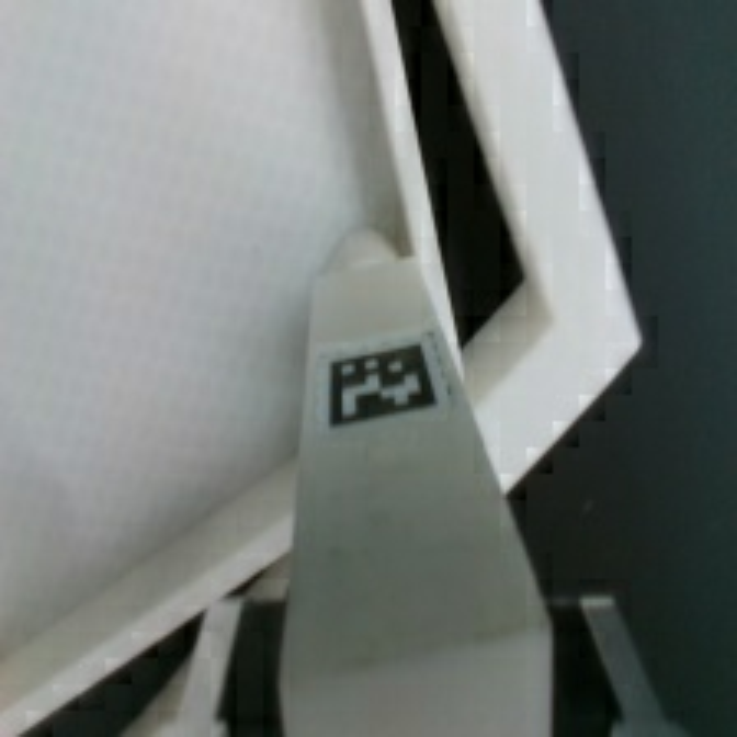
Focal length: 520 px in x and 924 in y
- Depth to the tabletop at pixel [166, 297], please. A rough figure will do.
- 18 centimeters
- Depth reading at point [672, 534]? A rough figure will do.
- 21 centimeters
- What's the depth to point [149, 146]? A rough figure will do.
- 17 centimeters
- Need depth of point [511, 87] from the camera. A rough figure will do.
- 14 centimeters
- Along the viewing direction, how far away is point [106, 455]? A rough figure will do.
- 19 centimeters
